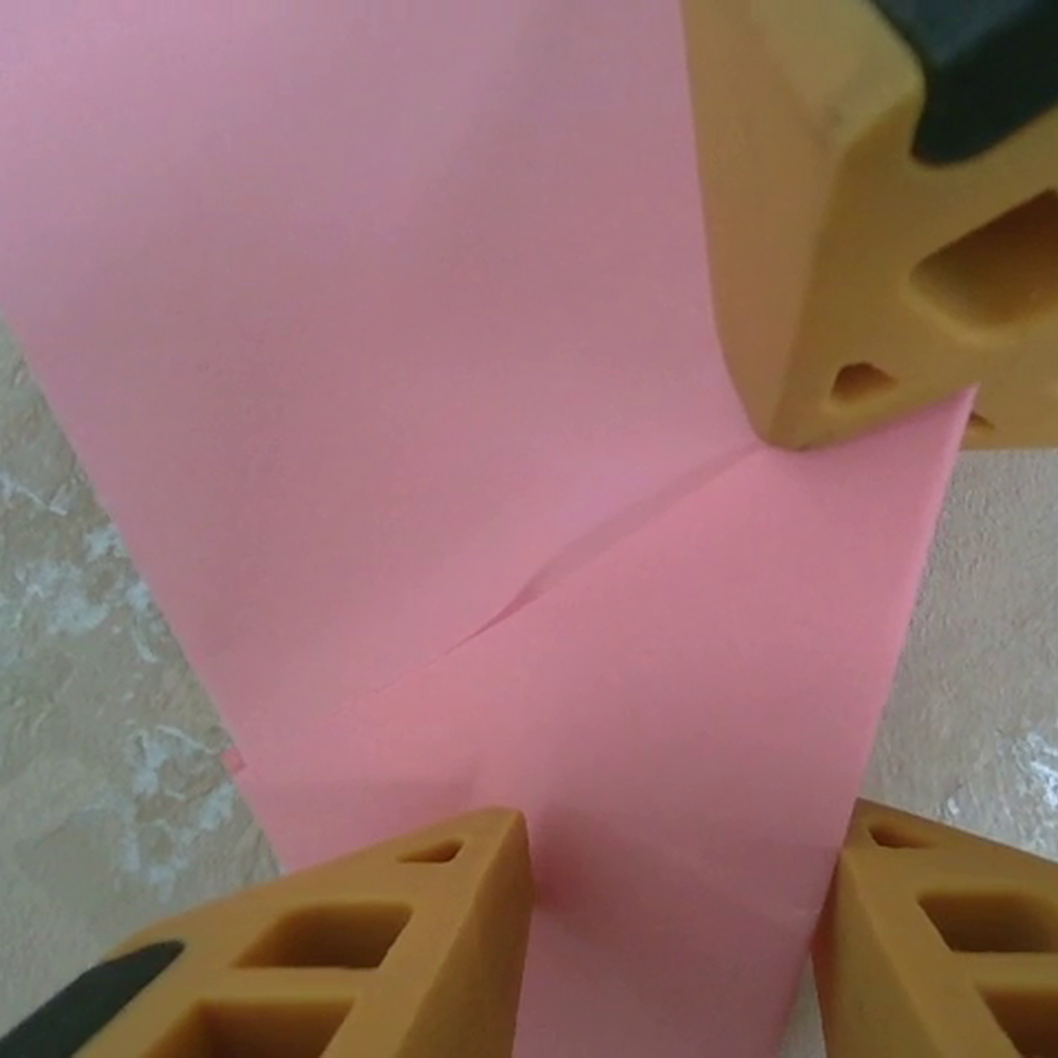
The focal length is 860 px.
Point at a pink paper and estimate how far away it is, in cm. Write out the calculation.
Pixel: (702, 765)
Opposite edges: (587, 567), (808, 940)
Size in the image = sqrt((808 - 587)^2 + (940 - 567)^2) = 434 px
True size: about 5.1 cm
Depth = focal length * true size / size in the image = 860 * 5.1 / 434 = 10.1 cm
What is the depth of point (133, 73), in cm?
13.3
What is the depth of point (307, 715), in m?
0.12
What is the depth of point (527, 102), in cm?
13.0
